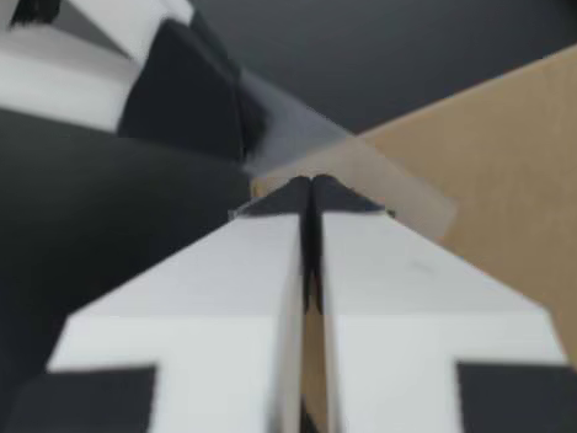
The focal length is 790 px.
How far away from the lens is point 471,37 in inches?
13.23

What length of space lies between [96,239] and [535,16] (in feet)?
0.69

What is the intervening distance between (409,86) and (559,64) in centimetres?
16.4

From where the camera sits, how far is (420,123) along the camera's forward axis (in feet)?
0.52

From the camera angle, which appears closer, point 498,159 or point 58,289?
point 498,159

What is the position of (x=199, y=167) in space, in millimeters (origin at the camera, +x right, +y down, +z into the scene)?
(-34, -19, 306)

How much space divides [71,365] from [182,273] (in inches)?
0.80

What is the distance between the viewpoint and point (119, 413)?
57 millimetres

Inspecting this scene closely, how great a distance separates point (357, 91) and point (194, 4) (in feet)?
0.26

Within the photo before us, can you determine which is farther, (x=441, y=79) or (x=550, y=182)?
(x=441, y=79)

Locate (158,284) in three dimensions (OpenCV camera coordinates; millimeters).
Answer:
(-13, 7, 78)

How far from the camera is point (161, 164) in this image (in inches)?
12.05

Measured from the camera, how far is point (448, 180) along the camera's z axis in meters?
0.16

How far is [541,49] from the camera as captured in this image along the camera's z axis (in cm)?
33.6

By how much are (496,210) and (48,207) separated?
195 millimetres

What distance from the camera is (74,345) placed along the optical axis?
0.07 metres

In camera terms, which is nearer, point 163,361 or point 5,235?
point 163,361

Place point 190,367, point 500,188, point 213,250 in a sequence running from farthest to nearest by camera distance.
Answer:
point 500,188 → point 213,250 → point 190,367

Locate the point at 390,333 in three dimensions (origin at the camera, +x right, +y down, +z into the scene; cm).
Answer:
(0.8, 1.0, 6.5)

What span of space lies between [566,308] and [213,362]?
0.342ft

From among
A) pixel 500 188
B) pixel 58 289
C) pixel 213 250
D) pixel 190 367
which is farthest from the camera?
pixel 58 289

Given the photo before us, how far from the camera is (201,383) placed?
61mm

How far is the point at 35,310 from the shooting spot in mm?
282
